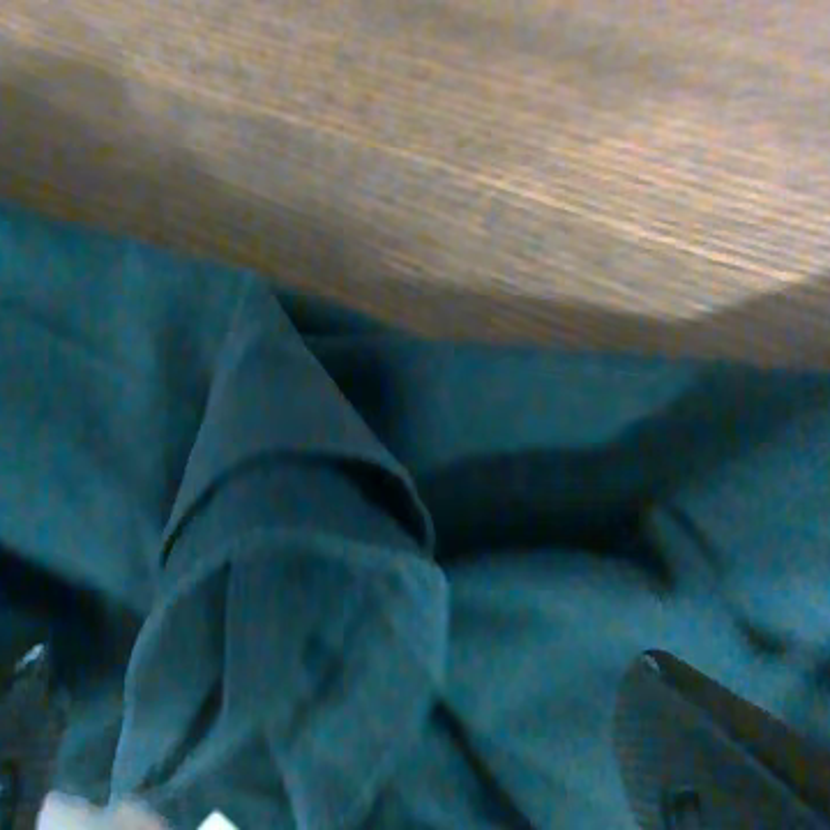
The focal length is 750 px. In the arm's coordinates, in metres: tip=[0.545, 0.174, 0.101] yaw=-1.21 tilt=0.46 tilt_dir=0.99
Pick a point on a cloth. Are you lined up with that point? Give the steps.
Cloth: pixel (346, 533)
Going straight down, the gripper lands at: (409, 580)
Error right in the image ≈ -0.007 m
Error up in the image ≈ 0.013 m
Image right, in the arm's axes = (cos(yaw), sin(yaw)) = (cos(-1.21), sin(-1.21)) = (0.353, -0.936)
Image up, in the arm's axes = (-sin(yaw), cos(yaw)) = (0.936, 0.353)
Move = error right × image right + error up × image up = -0.007 × (0.353, -0.936) + 0.013 × (0.936, 0.353) = (0.010, 0.011) m
New position = tip + move = (0.545, 0.174) + (0.010, 0.011) = (0.555, 0.185) m
Length of the move = √(0.010² + 0.011²) = 0.015 m
Lined up (within 0.02 m)? 0.015 < 0.02, so yes
